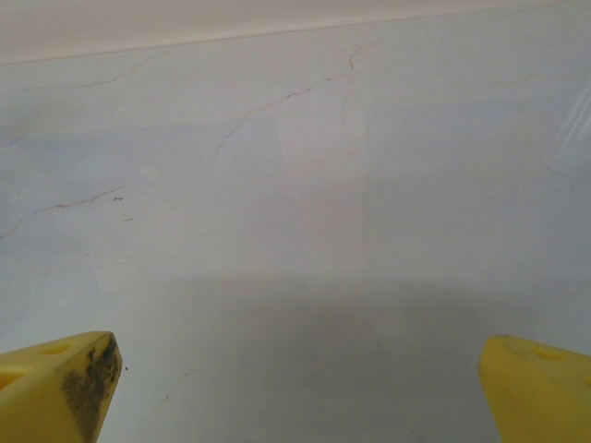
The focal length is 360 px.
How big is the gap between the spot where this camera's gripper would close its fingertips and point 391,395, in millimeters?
79

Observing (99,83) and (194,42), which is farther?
(194,42)

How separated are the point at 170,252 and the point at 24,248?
3.99 inches

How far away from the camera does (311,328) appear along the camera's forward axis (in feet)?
0.568

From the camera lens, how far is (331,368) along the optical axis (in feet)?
0.526

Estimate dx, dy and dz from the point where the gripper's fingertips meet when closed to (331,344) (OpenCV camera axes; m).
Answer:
(0.016, 0.023, 0.073)

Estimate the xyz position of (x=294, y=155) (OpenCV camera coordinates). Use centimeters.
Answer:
(0.0, -4.6, 25.3)

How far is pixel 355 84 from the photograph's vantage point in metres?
0.300

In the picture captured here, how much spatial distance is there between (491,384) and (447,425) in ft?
0.213

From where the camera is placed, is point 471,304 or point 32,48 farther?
point 32,48

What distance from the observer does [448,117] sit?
0.258 metres

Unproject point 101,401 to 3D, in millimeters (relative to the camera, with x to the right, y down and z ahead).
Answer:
(-47, 44, 88)

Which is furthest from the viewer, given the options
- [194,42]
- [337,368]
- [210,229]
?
[194,42]

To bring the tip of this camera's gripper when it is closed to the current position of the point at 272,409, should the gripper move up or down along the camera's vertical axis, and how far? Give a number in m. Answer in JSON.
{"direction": "down", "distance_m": 0.046}

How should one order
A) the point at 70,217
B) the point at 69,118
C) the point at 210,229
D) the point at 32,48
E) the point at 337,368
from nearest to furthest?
1. the point at 337,368
2. the point at 210,229
3. the point at 70,217
4. the point at 69,118
5. the point at 32,48

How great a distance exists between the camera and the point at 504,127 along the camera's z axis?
9.59 inches

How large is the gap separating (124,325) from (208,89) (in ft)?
0.733

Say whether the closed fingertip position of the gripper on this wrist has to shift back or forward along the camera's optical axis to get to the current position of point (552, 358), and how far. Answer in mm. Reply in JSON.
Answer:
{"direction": "back", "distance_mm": 17}

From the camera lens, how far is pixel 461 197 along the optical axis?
0.693 ft

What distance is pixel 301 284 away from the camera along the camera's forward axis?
189 millimetres

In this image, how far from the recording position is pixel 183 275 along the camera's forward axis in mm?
202

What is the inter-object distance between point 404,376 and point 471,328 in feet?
0.127

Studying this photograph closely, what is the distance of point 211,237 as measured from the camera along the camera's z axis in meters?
0.216

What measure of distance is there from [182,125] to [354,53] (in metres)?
0.169

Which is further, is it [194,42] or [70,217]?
[194,42]

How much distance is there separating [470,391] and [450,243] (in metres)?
0.075

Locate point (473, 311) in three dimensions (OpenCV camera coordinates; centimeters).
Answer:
(8.3, 4.2, 16.8)
